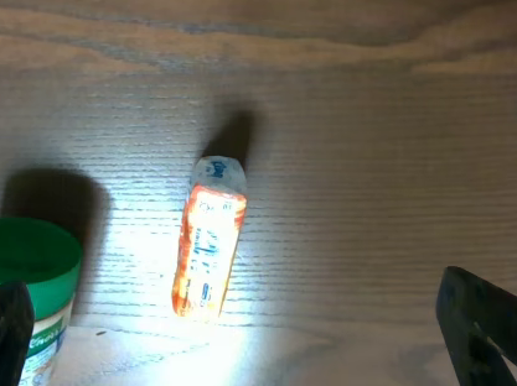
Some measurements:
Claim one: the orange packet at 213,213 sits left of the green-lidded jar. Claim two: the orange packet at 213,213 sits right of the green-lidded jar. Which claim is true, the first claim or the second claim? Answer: the second claim
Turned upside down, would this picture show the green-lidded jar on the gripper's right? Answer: yes
